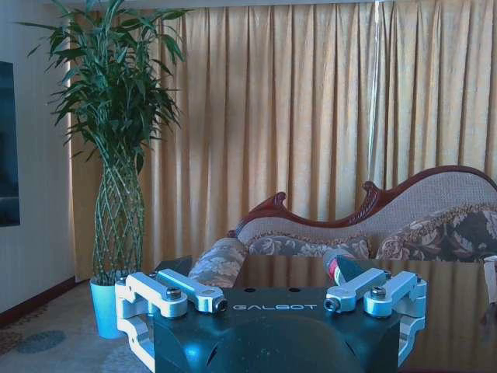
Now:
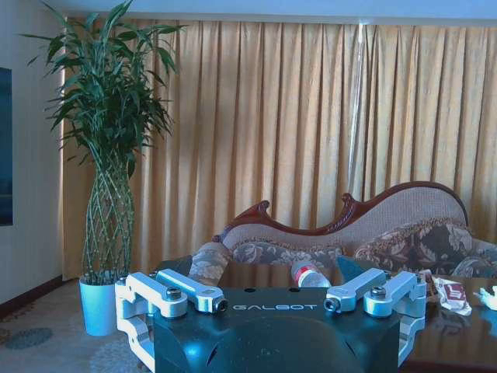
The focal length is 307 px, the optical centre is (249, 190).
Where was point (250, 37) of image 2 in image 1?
[259, 22]
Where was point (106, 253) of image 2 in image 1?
[117, 252]
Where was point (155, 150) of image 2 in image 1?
[164, 143]
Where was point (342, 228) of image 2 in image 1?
[365, 218]
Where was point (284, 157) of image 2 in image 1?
[299, 147]
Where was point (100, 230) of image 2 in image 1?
[109, 228]
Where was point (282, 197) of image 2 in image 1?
[298, 189]
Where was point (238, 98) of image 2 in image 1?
[249, 86]
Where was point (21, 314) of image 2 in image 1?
[33, 316]
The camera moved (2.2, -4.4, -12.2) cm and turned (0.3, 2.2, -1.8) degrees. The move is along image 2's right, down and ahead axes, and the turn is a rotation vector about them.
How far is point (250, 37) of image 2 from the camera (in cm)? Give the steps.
Match in image 1: (259, 22)
Lens distortion: small
Corrected for the turn = (259, 22) rotated by (-0.3, -2.2, 1.8) degrees = (252, 24)
Disparity in y = 24 − 37 = -13 px
Pixels from centre = 24 − 190 = -166 px
Depth = (focal length × move down − pixels from centre × move ahead) ÷ disparity = (307 × (-4.4) − (-166) × (-12.2)) ÷ (-13) = (-1350.8 − 2025.2) ÷ (-13) = -3376 ÷ (-13) = 259.7 cm
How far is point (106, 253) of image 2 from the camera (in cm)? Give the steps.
Match in image 1: (117, 252)
Lens distortion: small
Corrected for the turn = (117, 252) rotated by (-0.3, -2.2, 1.8) degrees = (101, 250)
Disparity in x = 101 − 106 = -5 px, too small to triangulate
Depth ≈ 204.3 cm
